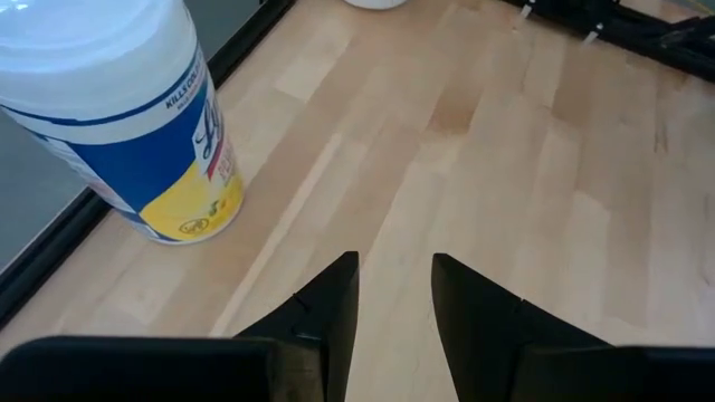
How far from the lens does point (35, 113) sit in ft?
0.566

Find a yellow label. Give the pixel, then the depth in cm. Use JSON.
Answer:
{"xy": [192, 209], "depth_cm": 28.6}

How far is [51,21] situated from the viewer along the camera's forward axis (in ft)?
0.537

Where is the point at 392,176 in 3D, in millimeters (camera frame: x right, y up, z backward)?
(35, 31, -401)

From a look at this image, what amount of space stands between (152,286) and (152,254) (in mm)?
30

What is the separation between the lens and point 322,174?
391 mm

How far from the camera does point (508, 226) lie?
1.285 ft

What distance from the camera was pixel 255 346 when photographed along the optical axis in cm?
3.5

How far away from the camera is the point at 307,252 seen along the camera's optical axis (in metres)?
0.349

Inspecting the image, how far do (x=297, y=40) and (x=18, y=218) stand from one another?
357 mm

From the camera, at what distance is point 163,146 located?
0.709 ft

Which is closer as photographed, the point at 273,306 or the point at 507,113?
the point at 273,306

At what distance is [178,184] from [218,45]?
0.264m

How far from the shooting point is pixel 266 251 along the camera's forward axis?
344mm

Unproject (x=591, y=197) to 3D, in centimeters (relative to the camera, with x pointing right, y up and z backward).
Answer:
(27.3, 0.9, -42.5)

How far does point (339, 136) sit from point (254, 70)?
0.461 feet

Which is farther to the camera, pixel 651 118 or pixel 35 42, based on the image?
pixel 651 118

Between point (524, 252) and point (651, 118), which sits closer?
point (524, 252)
